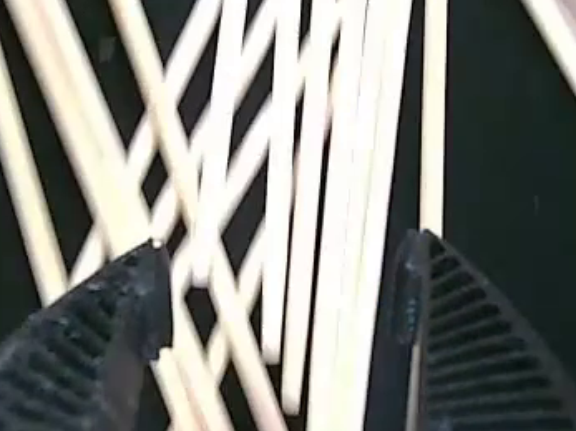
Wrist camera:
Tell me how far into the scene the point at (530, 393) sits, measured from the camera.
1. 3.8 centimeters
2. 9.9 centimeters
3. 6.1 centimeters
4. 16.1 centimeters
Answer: 2
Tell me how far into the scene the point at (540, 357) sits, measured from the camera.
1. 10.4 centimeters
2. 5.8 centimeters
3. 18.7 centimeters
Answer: 1
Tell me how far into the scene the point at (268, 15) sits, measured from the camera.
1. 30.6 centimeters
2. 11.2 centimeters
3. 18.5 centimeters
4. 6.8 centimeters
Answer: 3
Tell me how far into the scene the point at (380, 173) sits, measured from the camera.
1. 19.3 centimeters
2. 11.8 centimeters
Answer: 1
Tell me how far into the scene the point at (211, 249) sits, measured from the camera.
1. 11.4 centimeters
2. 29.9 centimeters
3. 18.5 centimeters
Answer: 3
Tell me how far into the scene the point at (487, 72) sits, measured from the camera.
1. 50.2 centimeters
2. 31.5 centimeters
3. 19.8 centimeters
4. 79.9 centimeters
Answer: 3
